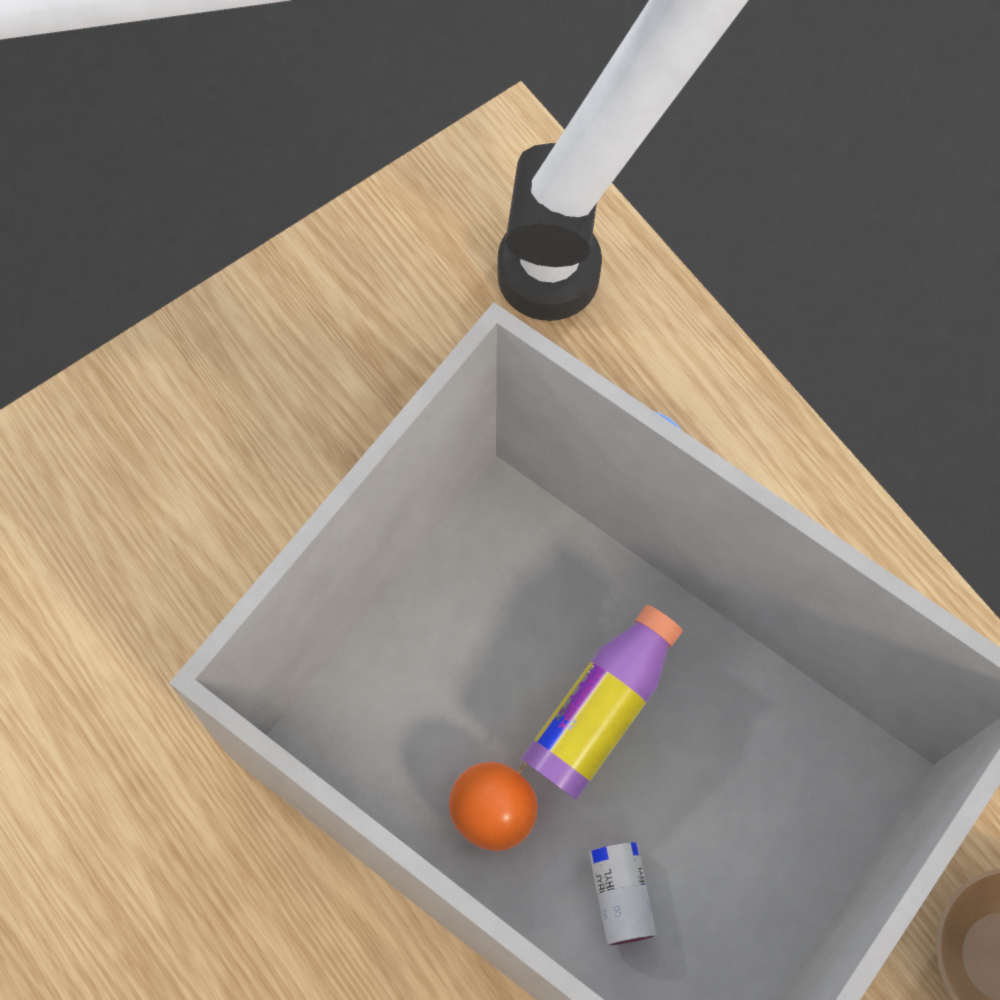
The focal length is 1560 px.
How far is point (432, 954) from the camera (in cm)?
103.8
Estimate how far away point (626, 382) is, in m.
1.182
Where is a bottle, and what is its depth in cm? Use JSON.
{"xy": [603, 703], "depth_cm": 101.8}
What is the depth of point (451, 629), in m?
1.112
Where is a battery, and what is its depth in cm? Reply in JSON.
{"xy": [622, 893], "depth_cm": 101.7}
